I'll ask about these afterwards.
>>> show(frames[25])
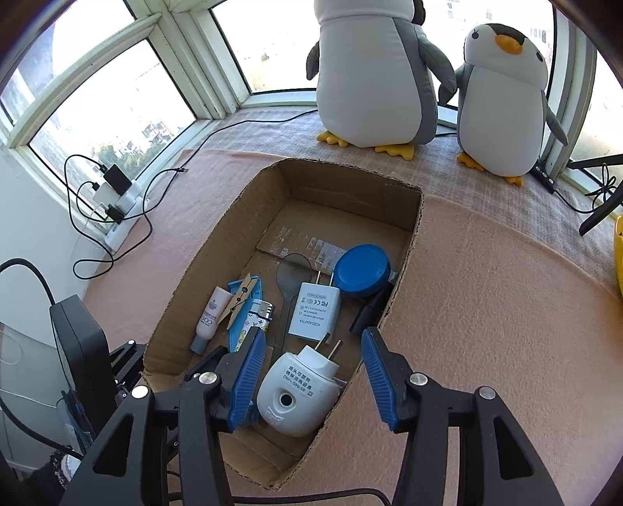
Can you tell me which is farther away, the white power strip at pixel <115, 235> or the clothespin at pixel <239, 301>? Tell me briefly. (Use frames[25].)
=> The white power strip is more distant.
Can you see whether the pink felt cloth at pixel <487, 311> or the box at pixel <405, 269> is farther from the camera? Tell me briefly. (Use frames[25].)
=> The pink felt cloth is further away.
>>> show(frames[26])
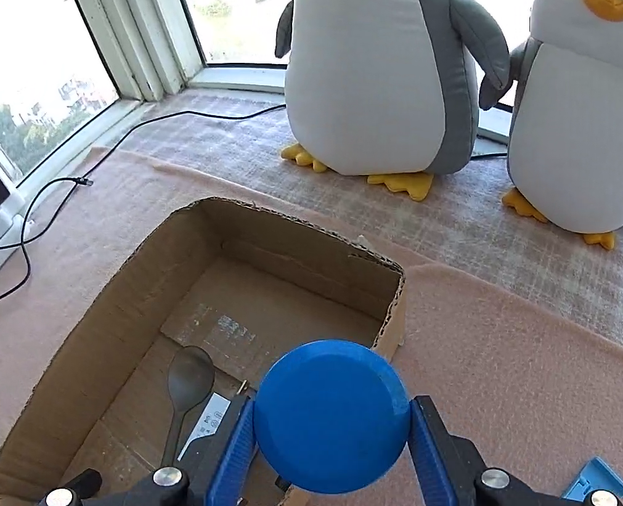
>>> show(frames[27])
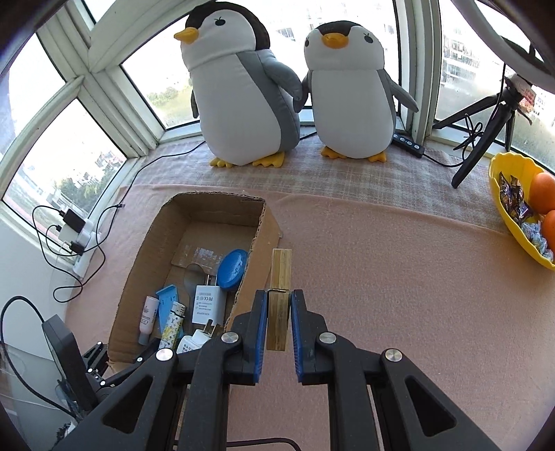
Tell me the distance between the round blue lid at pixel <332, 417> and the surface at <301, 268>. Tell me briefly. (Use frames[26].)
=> About 6.0 inches, straight-line.
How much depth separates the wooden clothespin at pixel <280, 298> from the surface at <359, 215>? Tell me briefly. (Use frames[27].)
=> 5.6 inches, approximately.
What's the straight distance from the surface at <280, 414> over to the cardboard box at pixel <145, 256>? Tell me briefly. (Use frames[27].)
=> I'd say 10.2 inches.
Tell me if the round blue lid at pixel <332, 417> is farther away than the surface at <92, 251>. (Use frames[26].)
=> nope
